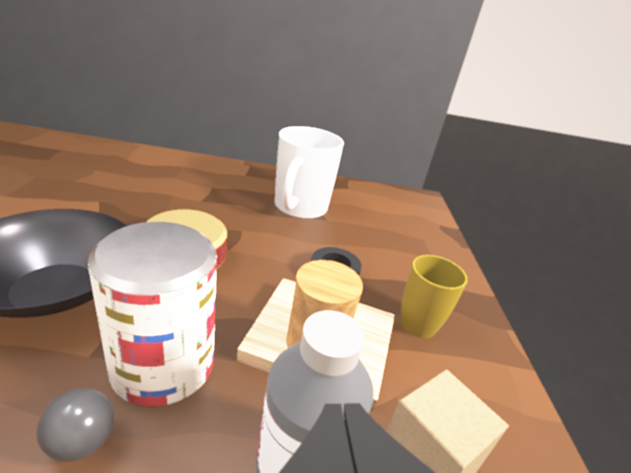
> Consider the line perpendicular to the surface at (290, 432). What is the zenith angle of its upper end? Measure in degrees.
90
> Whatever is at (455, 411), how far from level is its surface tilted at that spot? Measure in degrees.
0
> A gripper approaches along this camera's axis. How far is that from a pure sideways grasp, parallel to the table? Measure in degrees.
32
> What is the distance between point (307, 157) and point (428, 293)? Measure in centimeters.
22.9
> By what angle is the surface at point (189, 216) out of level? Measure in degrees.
0
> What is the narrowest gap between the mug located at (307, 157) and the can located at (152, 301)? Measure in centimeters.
19.6
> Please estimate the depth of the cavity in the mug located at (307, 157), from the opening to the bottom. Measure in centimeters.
9.4
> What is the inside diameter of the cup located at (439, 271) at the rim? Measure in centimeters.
4.5
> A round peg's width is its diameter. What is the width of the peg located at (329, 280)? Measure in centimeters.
4.9
